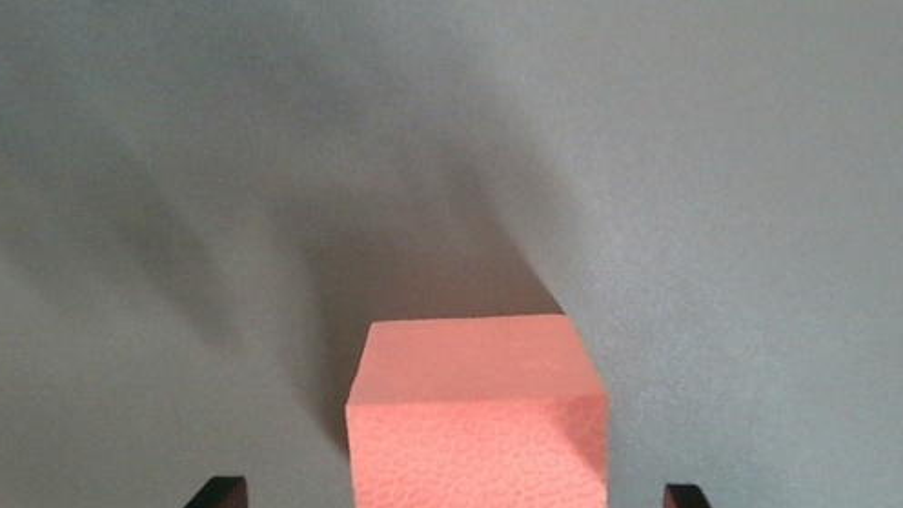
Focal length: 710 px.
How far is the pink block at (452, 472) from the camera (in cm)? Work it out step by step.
Actual size ≈ 5.6 cm
Edge pixels: (354, 479), (605, 462)
Size in the image = √((605 − 354)² + (479 − 462)²) = 252 px
Depth = focal length × actual size / size in the image = 710 × 5.6 / 252 = 15.8 cm
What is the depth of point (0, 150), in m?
0.19
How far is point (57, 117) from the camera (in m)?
0.19
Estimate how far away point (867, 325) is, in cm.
22.5
